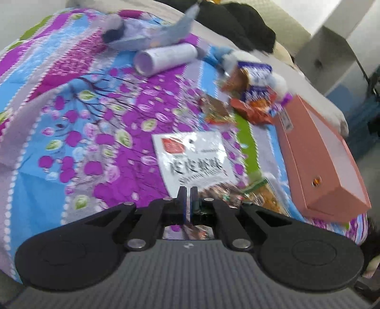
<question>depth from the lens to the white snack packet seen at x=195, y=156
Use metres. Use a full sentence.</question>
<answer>The z-distance from the camera to the white snack packet seen at x=195, y=156 is 0.265 metres.</answer>
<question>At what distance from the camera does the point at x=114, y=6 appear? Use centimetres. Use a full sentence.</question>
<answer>From the lens, the point at x=114, y=6 is about 42.7 centimetres away.</answer>
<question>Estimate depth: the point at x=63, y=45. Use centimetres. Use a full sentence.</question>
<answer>The point at x=63, y=45 lies at roughly 27.3 centimetres from the camera.</answer>
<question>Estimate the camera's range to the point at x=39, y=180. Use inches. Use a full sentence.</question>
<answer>In this image, the depth of the point at x=39, y=180 is roughly 5.6 inches.</answer>
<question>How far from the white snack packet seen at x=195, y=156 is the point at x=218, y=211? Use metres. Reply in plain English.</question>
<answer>Straight-line distance, the point at x=218, y=211 to the white snack packet seen at x=195, y=156: 0.176 metres.</answer>
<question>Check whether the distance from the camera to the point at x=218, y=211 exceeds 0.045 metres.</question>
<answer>Yes</answer>
